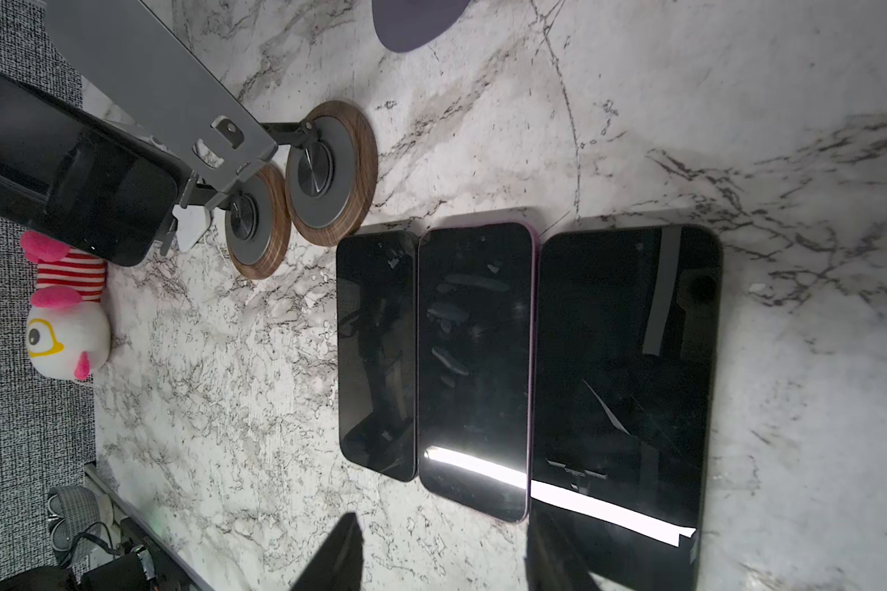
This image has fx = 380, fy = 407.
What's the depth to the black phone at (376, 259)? 23.6cm.
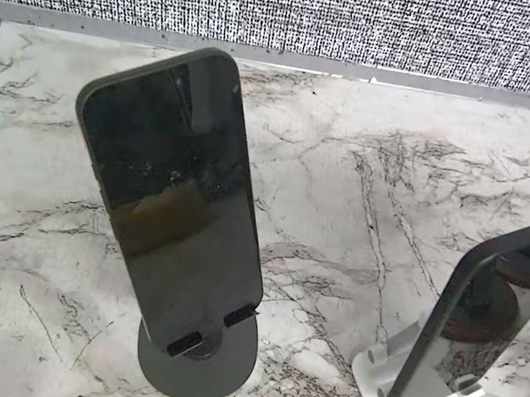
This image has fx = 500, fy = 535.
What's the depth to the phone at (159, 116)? 20.9cm.
